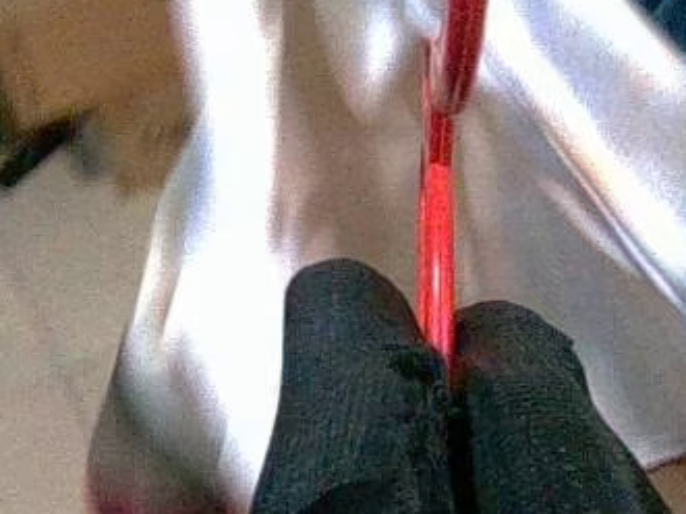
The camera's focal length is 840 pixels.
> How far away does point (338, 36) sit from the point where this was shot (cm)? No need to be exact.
Roughly 15 centimeters.
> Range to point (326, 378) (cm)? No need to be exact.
The camera is 7 centimeters from point (326, 378).
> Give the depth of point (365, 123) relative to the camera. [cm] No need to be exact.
About 15 centimeters.
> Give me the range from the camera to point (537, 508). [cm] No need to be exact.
It's 6 centimeters away.
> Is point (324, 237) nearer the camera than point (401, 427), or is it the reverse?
Point (401, 427) is closer.
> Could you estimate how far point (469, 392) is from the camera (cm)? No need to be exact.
Looks like 8 centimeters.
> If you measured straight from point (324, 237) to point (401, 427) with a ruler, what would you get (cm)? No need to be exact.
roughly 8 centimeters
